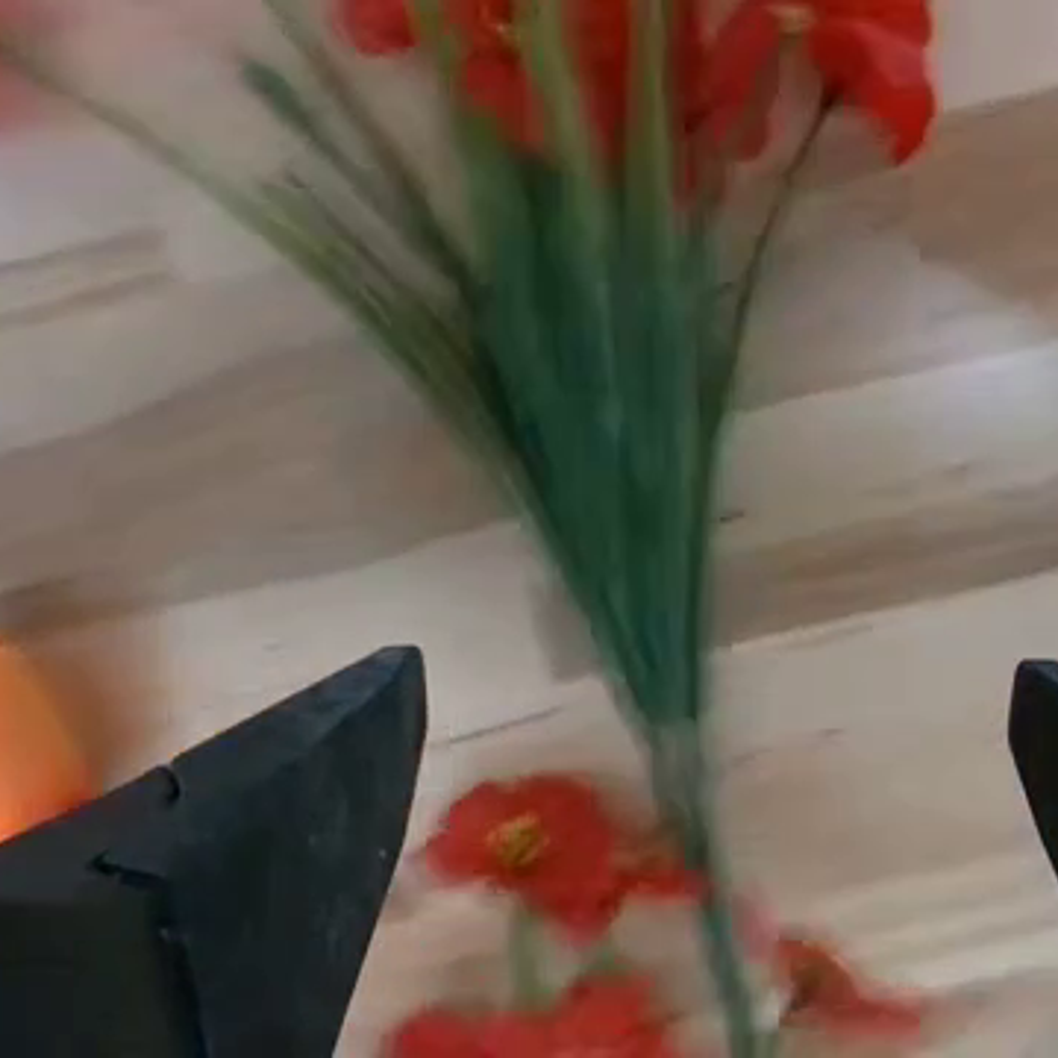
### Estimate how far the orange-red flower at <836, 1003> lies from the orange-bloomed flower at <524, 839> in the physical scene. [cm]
The distance is about 6.3 centimeters.

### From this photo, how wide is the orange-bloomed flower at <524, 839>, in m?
About 0.025 meters, judging by the image.

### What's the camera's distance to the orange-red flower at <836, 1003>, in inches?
I'd estimate 6.5 inches.

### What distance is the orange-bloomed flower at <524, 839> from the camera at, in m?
0.180 meters from the camera.

